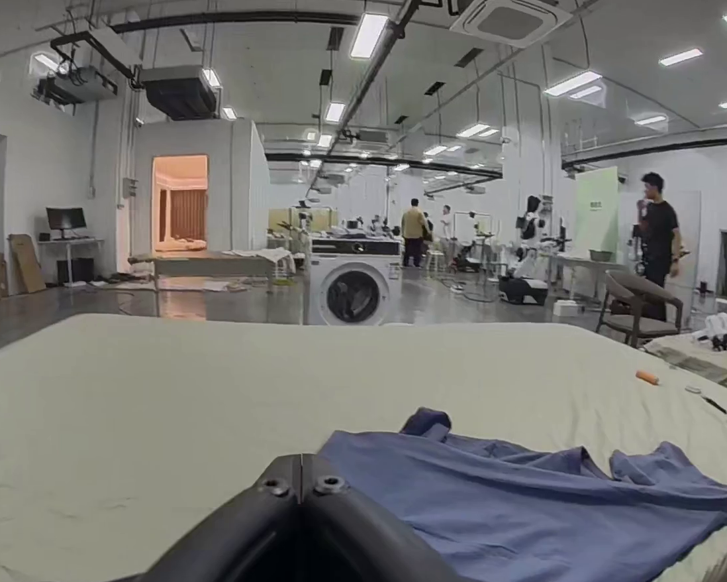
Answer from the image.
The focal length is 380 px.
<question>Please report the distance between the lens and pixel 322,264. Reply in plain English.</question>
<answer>The estimated depth of pixel 322,264 from the camera is 235.2 cm.</answer>
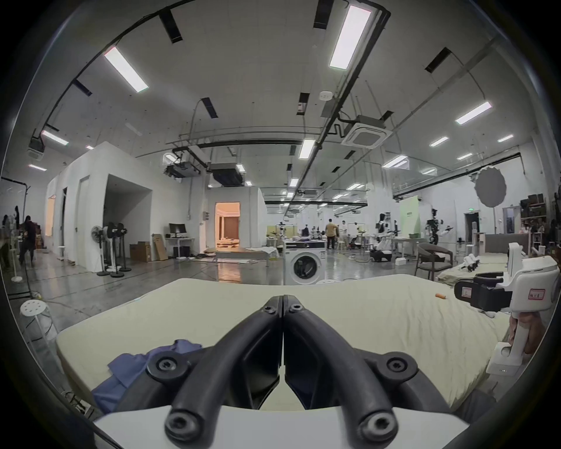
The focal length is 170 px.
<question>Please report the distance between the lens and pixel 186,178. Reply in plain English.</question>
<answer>The estimated depth of pixel 186,178 from the camera is 637.2 cm.</answer>
